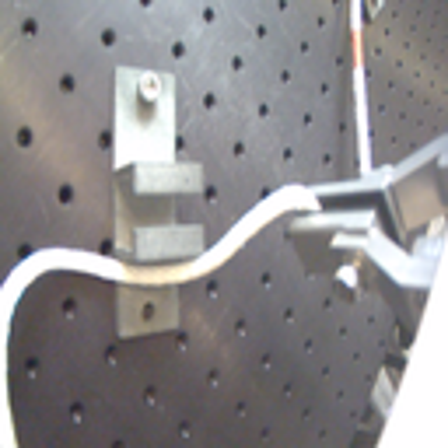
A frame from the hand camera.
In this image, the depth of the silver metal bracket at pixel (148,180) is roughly 13.2 cm.
